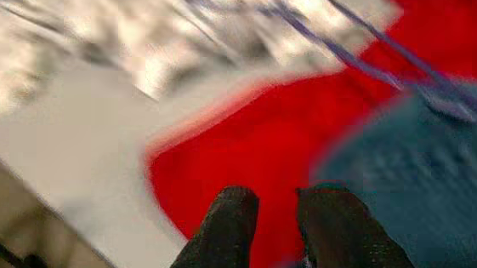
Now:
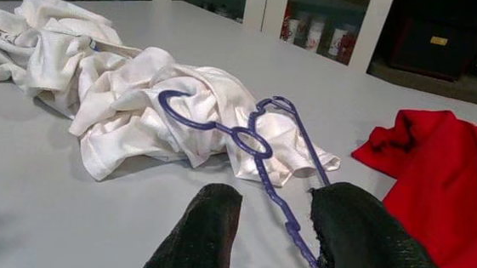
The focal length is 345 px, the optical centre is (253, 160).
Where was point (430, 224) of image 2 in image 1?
out of view
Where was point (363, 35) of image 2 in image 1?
out of view
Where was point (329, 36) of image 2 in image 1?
out of view
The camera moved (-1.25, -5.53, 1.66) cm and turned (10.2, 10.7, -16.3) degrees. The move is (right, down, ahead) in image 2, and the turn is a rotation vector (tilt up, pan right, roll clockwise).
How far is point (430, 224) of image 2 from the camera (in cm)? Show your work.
In image 1: out of view, so can't triangulate
Estimated depth ≈ 30.2 cm
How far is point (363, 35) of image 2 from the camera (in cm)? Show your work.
In image 1: out of view, so can't triangulate
Estimated depth ≈ 114.4 cm
